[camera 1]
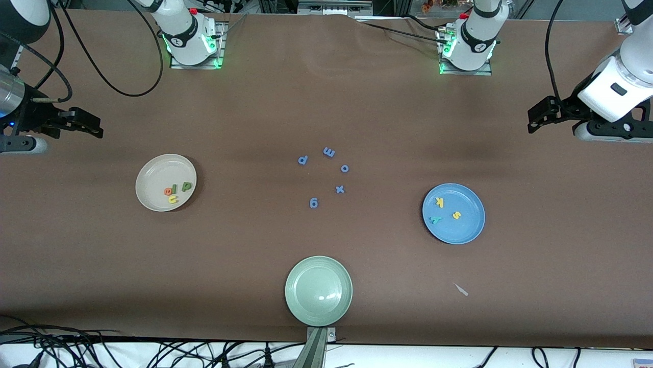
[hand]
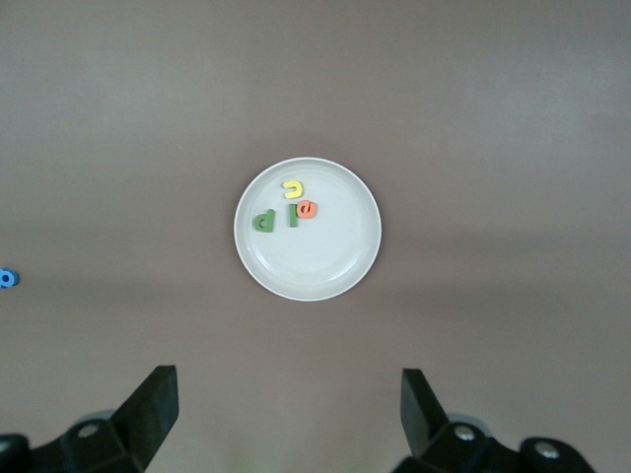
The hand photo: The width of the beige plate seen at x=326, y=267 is 19.9 cm.
